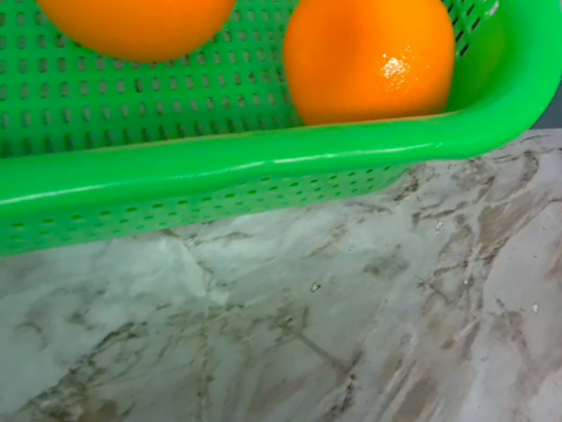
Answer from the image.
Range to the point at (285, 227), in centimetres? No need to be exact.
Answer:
24 centimetres
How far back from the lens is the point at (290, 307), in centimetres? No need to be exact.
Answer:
23 centimetres
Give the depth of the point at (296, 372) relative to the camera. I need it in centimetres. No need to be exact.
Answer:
22 centimetres
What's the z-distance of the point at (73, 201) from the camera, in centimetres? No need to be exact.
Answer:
14 centimetres
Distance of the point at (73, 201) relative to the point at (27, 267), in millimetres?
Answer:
101 millimetres
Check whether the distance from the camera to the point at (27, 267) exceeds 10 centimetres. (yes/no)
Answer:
Yes
